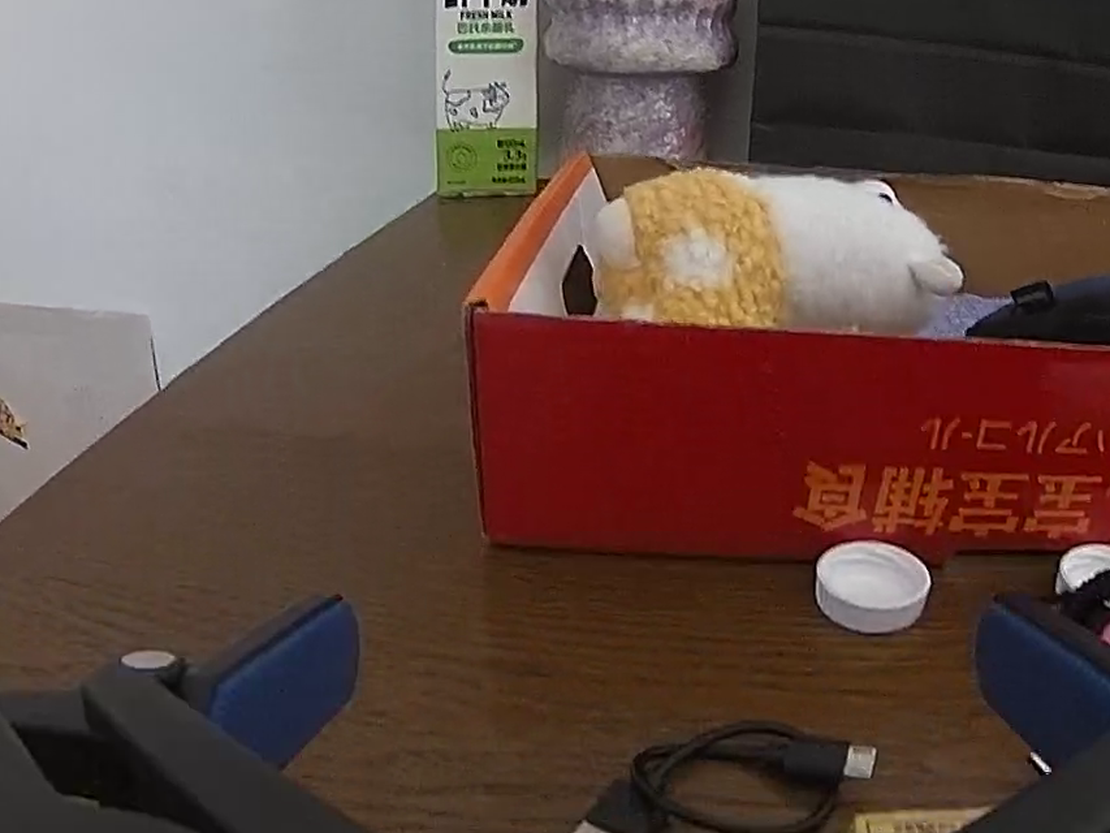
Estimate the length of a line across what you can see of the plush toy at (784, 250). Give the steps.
True size ≈ 11.9 cm
Endpoints: (589, 241), (950, 259)
Size in the image = √((950 − 589)² + (259 − 241)²) = 361 px
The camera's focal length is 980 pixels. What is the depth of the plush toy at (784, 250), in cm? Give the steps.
Depth = focal length × true size ÷ size in the image = 980 × 11.9 ÷ 361 = 32.3 cm
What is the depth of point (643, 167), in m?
0.45
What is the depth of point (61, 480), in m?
0.29
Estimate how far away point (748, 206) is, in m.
0.30
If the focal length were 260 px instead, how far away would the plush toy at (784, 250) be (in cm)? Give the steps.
Depth = focal length × true size ÷ size in the image = 260 × 11.9 ÷ 361 = 8.6 cm
